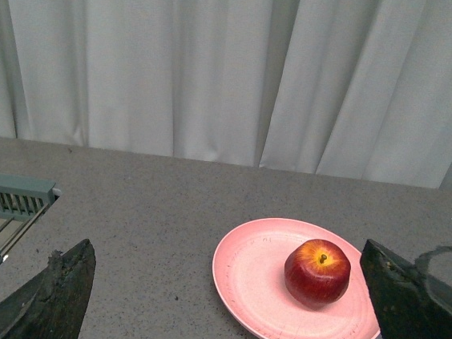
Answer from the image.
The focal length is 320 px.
The plate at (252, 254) sideways from the fingers: how far (mm)? Return JSON. Positive means right.
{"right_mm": 77}
The apple sideways from the fingers: how far (mm)? Return JSON. Count right as positive.
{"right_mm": 136}
Along the approach direction, how far is the apple past the fingertips (mm)? Return JSON.
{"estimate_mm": 203}
How far ahead of the fingertips, along the gripper's axis, is the plate (mm)? Return JSON.
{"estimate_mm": 294}
